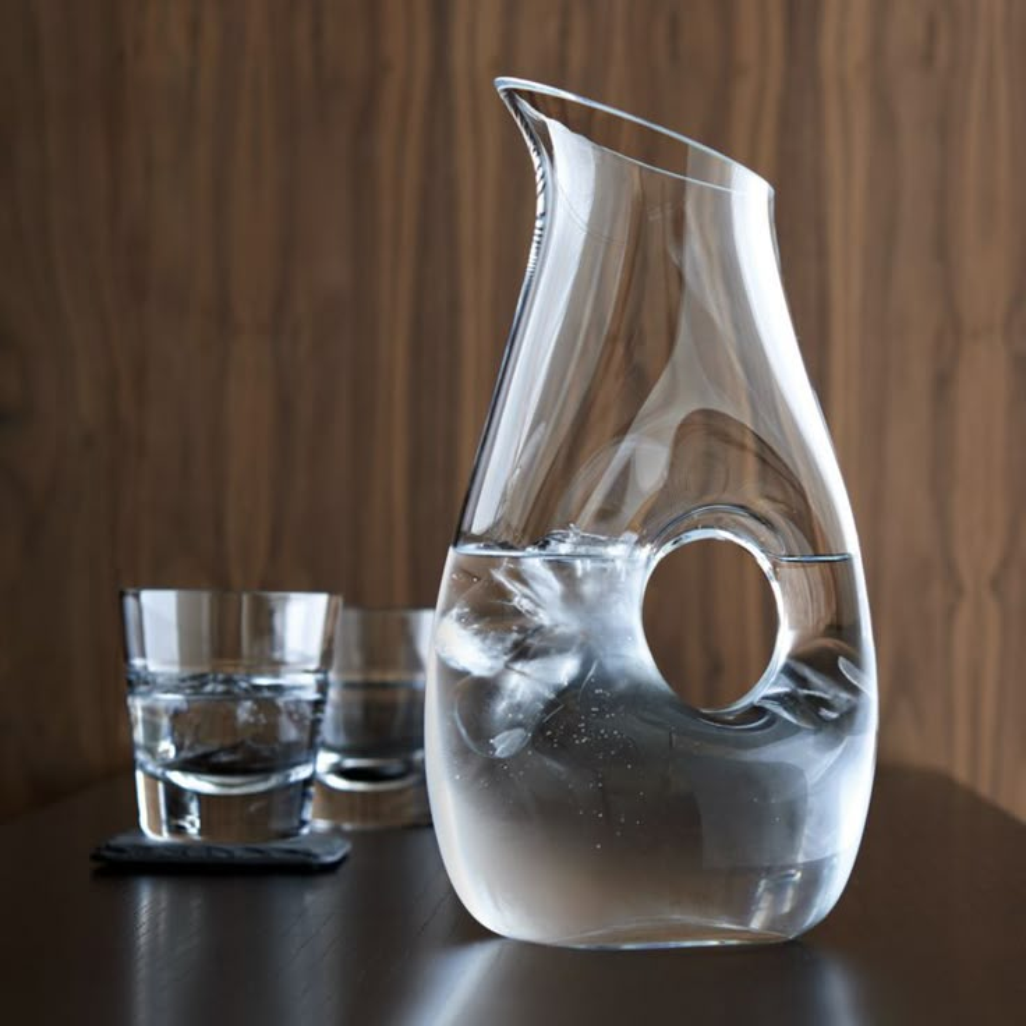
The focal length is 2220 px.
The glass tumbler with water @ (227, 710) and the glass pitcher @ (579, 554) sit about 0.206 metres from each other.
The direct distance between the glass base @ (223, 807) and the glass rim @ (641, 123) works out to 0.318 metres.
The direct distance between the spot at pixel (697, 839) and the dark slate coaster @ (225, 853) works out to 0.211 metres.
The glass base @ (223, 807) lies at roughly 0.878 metres from the camera.
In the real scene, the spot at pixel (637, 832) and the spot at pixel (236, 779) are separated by 0.220 metres, point to point.
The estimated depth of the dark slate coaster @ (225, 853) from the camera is 0.845 metres.
